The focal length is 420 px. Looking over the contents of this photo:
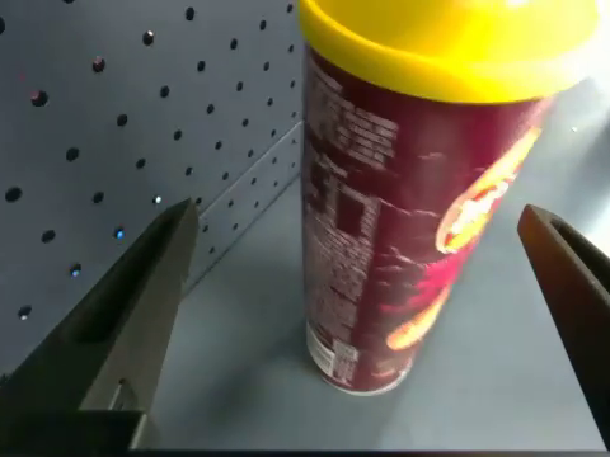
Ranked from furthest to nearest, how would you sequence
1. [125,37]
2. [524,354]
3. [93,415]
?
[524,354], [125,37], [93,415]

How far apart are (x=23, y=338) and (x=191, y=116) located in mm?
120

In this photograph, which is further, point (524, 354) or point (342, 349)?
point (524, 354)

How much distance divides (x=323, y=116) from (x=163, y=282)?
0.182 ft

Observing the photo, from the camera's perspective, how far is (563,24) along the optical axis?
8.2cm

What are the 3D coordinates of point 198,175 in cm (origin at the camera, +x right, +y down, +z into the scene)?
(-5.7, -2.8, 23.0)

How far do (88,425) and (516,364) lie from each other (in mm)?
243

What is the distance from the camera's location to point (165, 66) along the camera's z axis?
0.592ft

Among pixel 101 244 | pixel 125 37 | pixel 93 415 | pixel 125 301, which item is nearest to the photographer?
pixel 93 415

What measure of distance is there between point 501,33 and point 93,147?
150 millimetres

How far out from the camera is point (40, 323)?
0.180 metres

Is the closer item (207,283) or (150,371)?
(150,371)

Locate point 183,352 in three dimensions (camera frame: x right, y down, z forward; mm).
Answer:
(-72, 74, 252)

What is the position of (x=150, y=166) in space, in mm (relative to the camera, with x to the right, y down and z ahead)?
(-71, -28, 198)

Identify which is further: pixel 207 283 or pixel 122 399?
pixel 207 283

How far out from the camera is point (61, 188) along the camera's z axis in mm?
163

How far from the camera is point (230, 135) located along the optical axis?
23.8 cm

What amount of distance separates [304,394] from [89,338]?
0.173 m

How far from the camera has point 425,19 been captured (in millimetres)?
79

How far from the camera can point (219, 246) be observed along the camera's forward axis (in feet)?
0.919

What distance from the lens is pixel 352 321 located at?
16.0 cm

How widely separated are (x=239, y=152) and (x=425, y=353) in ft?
0.542

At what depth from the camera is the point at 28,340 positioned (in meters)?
0.178
